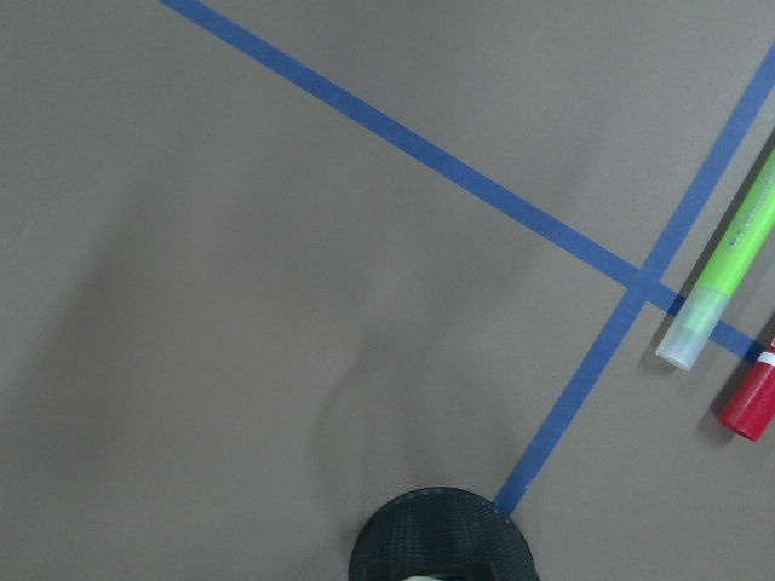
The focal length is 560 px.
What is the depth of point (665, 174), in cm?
25.5
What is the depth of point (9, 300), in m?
0.267
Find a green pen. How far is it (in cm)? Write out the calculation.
Position in the image: (722, 275)
Edges: (714, 252), (746, 270)
Apparent span = √((746 - 714)² + (270 - 252)²) = 37 px
True span ≈ 1.5 cm
Depth = focal length · true span / apparent span = 560 · 1.5 / 37 = 22.7 cm
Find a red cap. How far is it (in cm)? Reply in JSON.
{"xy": [748, 412], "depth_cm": 23.6}
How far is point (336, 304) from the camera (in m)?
0.259
